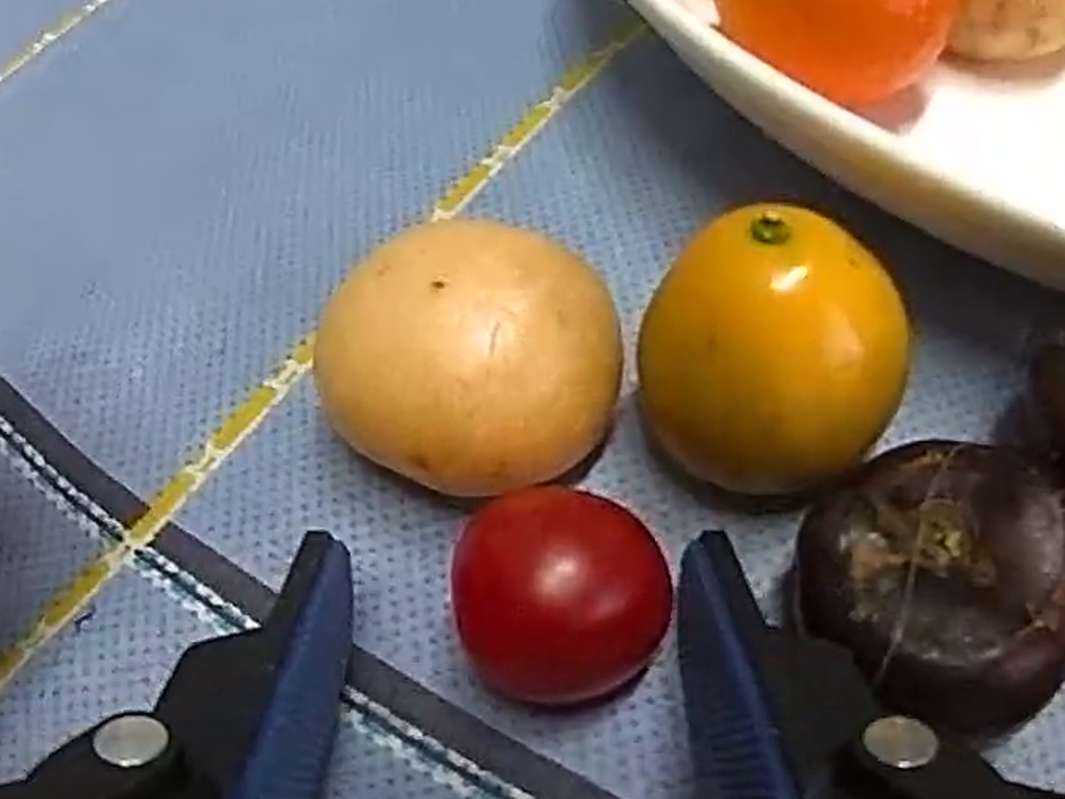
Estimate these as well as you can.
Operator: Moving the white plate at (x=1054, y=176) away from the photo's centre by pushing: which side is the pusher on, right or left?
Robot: Left
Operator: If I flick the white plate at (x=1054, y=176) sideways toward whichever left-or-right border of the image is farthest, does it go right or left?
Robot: Left
